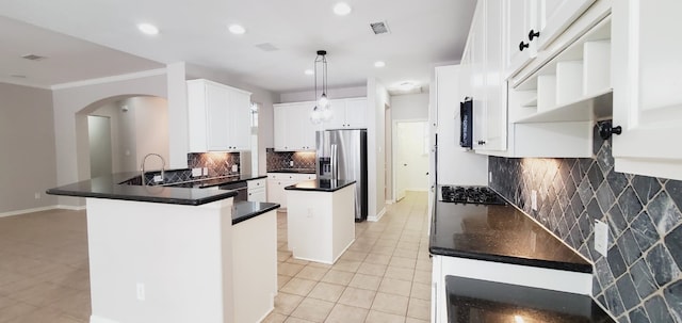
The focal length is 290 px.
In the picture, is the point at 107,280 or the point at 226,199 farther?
the point at 107,280

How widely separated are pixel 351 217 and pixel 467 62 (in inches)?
98.5

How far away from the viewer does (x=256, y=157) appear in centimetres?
620

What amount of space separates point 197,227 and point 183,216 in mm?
129

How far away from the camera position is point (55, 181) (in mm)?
6441

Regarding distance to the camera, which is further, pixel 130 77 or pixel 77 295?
pixel 130 77

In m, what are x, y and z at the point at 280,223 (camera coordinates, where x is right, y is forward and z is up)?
(-1.07, 5.15, -1.10)

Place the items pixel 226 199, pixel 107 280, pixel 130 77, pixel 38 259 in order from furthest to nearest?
pixel 130 77 > pixel 38 259 > pixel 107 280 > pixel 226 199

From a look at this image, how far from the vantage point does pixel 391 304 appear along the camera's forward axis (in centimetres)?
255

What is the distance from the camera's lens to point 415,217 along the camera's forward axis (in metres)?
5.60

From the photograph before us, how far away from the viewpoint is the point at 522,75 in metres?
1.03

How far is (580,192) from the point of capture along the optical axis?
1.22 metres

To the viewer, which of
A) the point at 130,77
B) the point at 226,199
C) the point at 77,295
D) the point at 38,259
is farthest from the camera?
the point at 130,77

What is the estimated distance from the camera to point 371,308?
2479mm

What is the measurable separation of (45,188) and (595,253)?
902cm

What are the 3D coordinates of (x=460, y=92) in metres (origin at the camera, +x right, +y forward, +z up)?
(1.21, 2.93, 0.70)

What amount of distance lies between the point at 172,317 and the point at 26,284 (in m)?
2.32

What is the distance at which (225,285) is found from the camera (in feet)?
6.07

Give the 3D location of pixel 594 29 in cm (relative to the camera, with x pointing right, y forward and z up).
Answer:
(54, 61, 28)

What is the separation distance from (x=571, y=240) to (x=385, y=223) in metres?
4.04

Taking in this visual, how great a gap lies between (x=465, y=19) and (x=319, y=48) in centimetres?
172

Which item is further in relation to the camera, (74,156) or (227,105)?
(74,156)

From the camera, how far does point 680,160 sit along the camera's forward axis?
0.40 meters
